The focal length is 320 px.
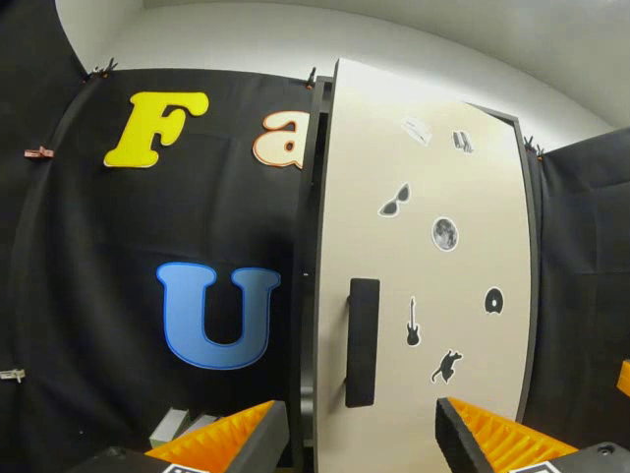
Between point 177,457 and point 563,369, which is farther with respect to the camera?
point 563,369

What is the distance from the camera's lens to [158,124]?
835mm

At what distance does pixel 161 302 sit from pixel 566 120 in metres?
2.590

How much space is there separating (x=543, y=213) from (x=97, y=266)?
1609mm

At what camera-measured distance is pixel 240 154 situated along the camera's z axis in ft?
2.894

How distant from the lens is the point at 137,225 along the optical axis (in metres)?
0.767

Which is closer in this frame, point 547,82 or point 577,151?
point 577,151

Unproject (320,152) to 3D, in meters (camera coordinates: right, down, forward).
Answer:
(0.006, -0.140, 0.449)

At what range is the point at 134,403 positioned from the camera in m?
0.648

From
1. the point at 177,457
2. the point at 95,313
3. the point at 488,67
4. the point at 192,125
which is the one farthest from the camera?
the point at 488,67

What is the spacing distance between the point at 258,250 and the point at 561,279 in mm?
1102

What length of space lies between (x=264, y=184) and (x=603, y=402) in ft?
4.778

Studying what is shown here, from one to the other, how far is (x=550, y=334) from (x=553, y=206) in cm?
60.0

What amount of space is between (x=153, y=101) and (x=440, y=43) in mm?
1690

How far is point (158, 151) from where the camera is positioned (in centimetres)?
82.1

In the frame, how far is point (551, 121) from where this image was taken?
1505mm

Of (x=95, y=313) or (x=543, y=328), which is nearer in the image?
(x=95, y=313)

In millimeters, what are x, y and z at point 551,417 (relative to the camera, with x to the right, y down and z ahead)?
(880, 779, 746)

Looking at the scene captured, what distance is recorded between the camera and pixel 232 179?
86.0cm

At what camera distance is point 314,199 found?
0.430 meters

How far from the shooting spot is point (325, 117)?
0.459 metres

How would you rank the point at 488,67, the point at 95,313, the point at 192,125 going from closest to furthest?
the point at 95,313 < the point at 192,125 < the point at 488,67

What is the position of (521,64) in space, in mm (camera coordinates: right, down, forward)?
(1436, -1501, 1616)
